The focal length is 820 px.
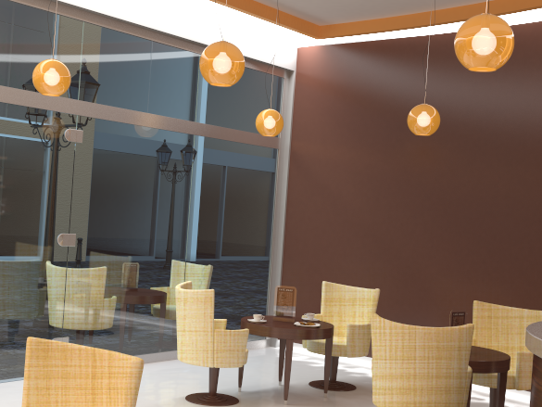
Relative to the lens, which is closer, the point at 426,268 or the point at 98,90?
the point at 98,90

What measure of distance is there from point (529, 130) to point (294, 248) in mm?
3289

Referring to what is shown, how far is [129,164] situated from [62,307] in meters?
1.60

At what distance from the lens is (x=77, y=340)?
7975 mm

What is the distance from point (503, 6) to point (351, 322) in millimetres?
3547

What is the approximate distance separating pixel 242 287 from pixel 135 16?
3.50 m

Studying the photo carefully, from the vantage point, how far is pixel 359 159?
9.77 meters

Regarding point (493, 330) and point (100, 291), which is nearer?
point (493, 330)

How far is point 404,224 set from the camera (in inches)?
367

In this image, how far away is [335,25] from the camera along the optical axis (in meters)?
9.88

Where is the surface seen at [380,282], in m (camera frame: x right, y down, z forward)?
(1.26, 0.91, 9.50)

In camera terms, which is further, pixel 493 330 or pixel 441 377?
pixel 493 330

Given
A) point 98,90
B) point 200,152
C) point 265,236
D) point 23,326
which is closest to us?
point 23,326

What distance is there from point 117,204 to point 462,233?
3665 mm

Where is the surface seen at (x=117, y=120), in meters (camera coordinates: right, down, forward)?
(-1.55, -0.84, 8.24)

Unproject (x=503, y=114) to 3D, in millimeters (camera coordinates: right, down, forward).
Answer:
(2410, -922, 8581)

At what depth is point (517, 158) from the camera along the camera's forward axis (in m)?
8.43

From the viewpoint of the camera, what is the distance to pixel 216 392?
23.8 ft

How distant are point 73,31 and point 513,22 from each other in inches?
180

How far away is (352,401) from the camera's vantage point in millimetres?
7597

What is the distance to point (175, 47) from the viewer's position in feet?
29.0

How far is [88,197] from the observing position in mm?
8006

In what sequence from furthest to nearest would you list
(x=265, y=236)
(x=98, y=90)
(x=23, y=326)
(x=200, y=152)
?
(x=265, y=236), (x=200, y=152), (x=98, y=90), (x=23, y=326)
